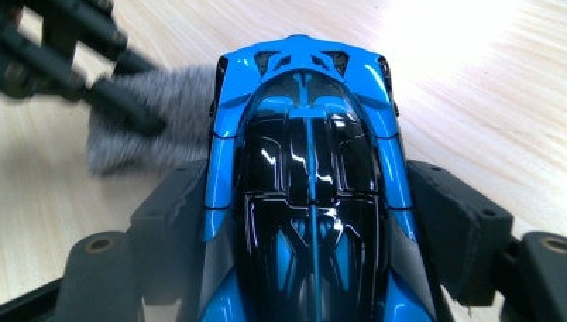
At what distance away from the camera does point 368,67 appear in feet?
0.33

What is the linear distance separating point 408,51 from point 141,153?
226 mm

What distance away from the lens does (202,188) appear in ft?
0.26

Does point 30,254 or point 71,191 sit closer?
point 30,254

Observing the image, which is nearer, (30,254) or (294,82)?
(294,82)

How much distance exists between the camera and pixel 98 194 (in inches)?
7.99

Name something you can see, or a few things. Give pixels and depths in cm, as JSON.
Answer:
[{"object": "blue toy car", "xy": [311, 168], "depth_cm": 7.7}]

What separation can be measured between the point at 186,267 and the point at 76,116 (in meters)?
0.24

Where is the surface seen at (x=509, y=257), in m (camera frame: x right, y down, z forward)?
(0.045, 0.019, 0.062)

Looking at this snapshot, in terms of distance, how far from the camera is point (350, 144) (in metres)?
0.08

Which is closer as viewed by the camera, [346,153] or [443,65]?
[346,153]

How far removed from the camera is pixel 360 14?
302 millimetres

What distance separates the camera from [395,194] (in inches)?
3.14

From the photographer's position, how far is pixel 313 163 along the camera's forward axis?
7.8 centimetres

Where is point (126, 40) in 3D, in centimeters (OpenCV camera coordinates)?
(-8.7, -6.7, 16.8)

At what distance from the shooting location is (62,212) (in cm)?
19.7

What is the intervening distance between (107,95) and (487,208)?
6.22 inches

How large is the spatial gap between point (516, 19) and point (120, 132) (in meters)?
0.33
